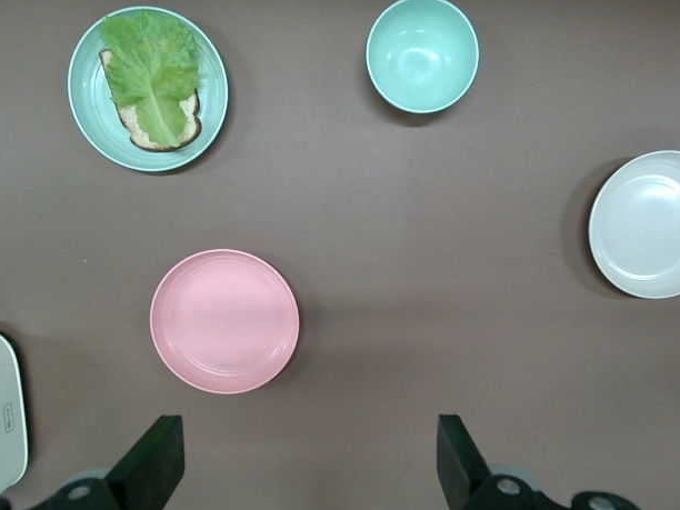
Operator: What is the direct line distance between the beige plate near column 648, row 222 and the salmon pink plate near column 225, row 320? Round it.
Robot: Just about 60 cm.
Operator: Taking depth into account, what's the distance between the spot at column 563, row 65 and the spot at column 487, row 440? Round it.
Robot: About 53 cm apart.
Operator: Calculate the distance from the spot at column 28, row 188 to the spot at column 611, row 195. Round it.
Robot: About 78 cm apart.
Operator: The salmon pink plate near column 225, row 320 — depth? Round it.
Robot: Approximately 59 cm.
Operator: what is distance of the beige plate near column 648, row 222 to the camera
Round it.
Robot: The depth is 59 cm.
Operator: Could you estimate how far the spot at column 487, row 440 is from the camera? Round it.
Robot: Maybe 62 cm.
